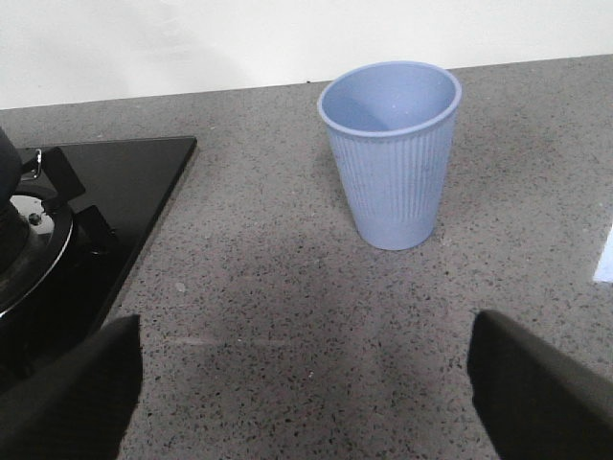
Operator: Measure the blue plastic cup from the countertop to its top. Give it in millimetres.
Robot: It stands 109 millimeters high.
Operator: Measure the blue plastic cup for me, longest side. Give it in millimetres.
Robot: 117 millimeters, roughly.
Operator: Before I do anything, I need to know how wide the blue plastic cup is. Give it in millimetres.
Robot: Best guess: 70 millimeters.
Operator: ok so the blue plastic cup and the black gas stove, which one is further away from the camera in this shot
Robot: The black gas stove, it's more distant.
